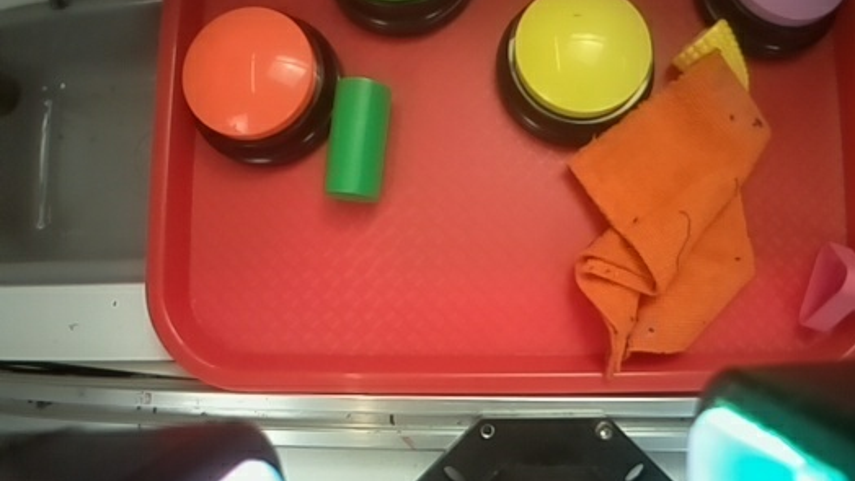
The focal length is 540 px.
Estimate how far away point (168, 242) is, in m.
0.280
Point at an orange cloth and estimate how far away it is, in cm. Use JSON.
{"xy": [676, 214], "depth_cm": 26.9}
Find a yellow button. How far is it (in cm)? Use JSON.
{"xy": [584, 51], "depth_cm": 26.6}
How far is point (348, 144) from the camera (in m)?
0.271
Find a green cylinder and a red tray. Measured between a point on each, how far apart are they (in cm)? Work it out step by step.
Green cylinder: at (356, 141), depth ~ 27.1 cm
Red tray: at (490, 326), depth ~ 29.1 cm
Difference in the image plane ~ 11.8 cm
Depth difference = 29.1 - 27.1 = 2.0 cm
Total distance = sqrt(difference in the image plane**2 + depth difference**2) = sqrt(11.8**2 + 2.0**2) = 12.0 cm
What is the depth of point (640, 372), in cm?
28.1
